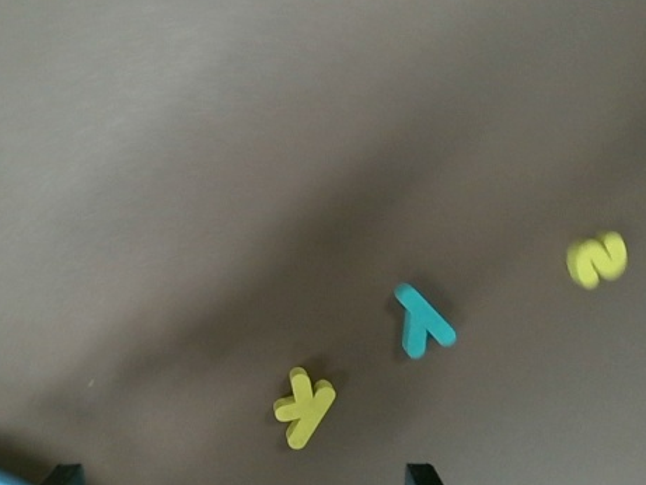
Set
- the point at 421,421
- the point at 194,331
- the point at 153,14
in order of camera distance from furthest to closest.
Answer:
the point at 421,421 > the point at 194,331 > the point at 153,14

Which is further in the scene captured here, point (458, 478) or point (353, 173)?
point (458, 478)

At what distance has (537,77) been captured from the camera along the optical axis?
239mm

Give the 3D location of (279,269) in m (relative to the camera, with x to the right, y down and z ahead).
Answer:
(-0.019, 0.012, 0.231)

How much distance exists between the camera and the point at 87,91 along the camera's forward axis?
0.667 feet

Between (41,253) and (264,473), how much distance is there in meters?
0.14

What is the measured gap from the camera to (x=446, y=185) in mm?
239

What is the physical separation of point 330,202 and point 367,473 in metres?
0.13

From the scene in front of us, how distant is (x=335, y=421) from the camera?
250mm

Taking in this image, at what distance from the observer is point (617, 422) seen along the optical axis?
281 millimetres

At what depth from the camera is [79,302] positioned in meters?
0.22

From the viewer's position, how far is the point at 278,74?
0.22 metres

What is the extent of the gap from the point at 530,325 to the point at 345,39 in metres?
0.15

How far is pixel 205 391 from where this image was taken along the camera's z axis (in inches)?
9.22

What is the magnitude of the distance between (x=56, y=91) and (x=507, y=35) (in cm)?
18.1

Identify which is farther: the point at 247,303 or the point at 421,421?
the point at 421,421

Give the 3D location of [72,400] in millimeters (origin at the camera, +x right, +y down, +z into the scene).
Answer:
(-108, 68, 222)

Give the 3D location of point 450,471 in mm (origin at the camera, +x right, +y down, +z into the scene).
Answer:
(63, 113, 267)

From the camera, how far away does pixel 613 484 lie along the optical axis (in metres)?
0.29

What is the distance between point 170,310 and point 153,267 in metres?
0.02

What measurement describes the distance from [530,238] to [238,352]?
14.0 centimetres

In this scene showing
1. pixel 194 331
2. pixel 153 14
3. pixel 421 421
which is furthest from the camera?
pixel 421 421
